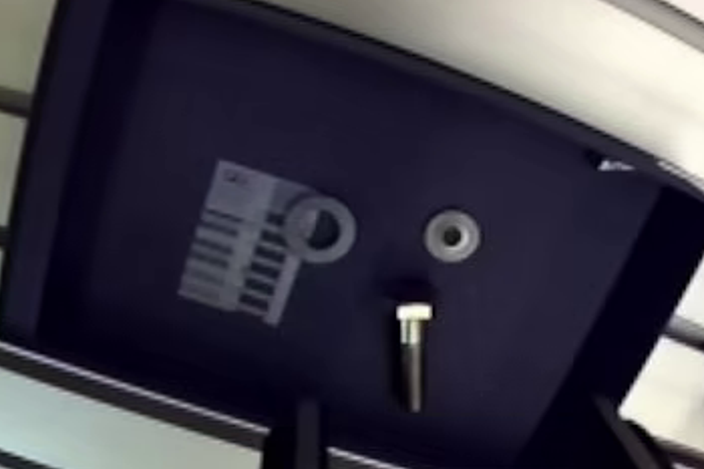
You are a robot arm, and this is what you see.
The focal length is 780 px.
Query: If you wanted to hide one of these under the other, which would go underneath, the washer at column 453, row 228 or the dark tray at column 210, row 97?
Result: The washer.
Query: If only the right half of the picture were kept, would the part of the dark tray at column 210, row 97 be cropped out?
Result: Yes.
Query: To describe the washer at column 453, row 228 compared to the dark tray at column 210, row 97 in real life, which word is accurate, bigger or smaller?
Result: Smaller.
